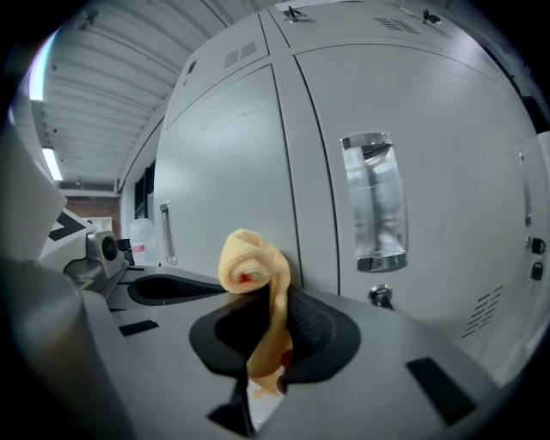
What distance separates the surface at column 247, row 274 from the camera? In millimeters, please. 82 mm
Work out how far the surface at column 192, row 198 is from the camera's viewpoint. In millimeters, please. 155 mm
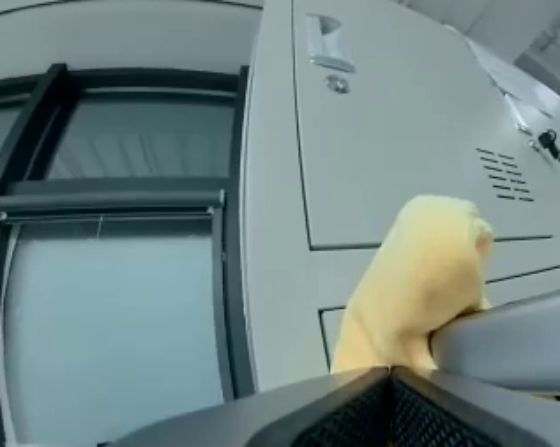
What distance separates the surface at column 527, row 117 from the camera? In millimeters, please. 282 mm
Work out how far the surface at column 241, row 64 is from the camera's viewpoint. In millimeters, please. 1282 mm
